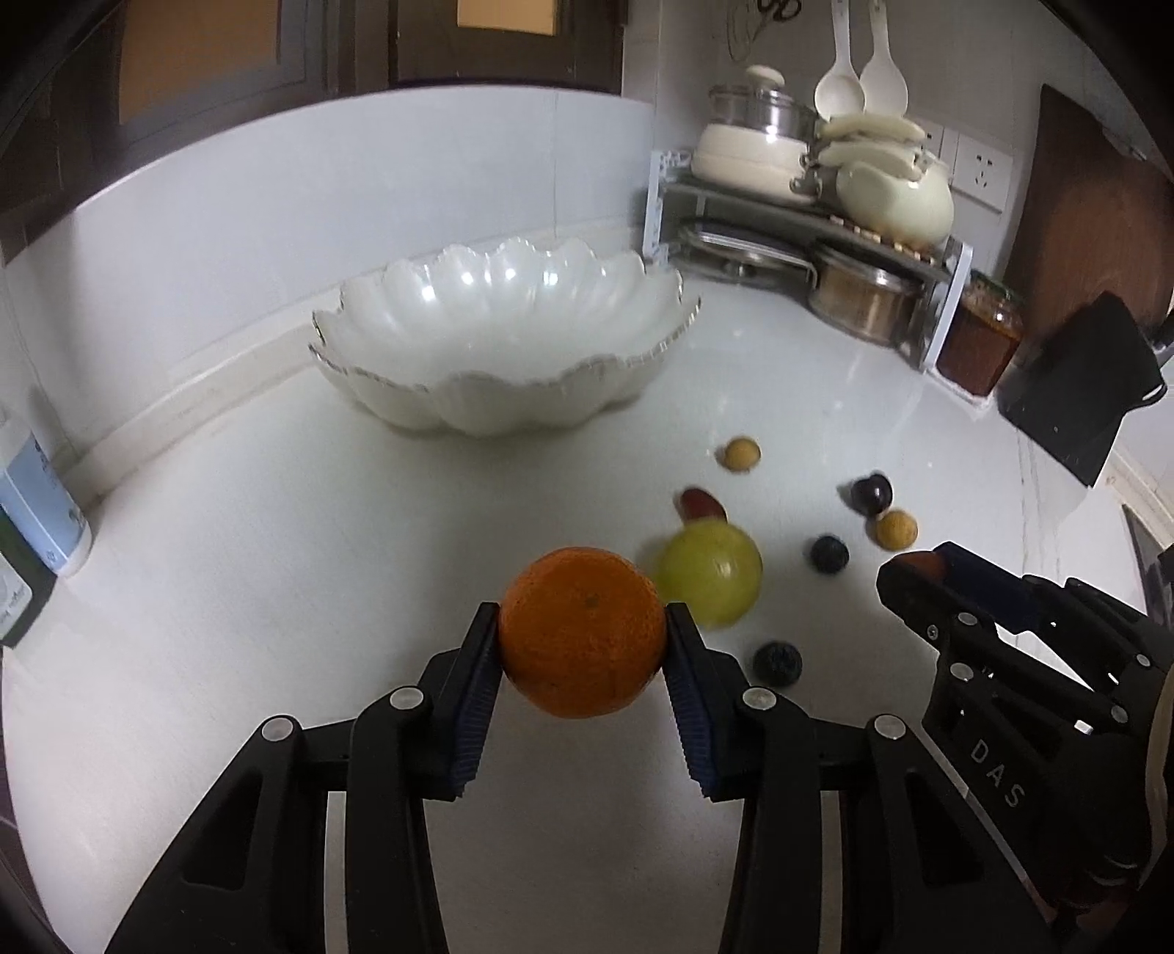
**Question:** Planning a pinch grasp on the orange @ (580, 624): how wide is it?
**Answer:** 3.9 centimetres.

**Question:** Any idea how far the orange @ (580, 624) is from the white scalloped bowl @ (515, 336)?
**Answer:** 32.7 centimetres.

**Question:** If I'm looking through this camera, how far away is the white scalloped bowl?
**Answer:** 37.3 centimetres.

